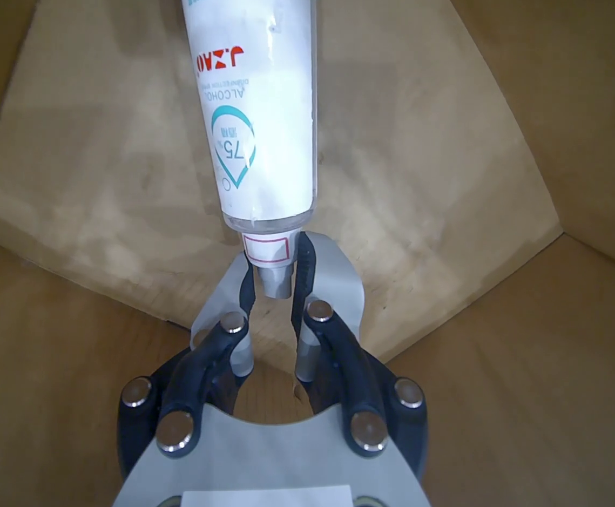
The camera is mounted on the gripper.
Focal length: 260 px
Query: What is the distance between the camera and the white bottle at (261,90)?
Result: 72 millimeters, roughly.
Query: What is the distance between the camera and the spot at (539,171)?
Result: It's about 143 millimeters away.
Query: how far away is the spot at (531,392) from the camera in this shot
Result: 136 millimeters or so.
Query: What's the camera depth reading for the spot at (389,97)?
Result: I'd say 112 millimeters.
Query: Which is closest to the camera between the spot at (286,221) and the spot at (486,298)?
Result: The spot at (286,221), by the look of it.
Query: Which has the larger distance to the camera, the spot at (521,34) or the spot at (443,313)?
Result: The farther one is the spot at (443,313).
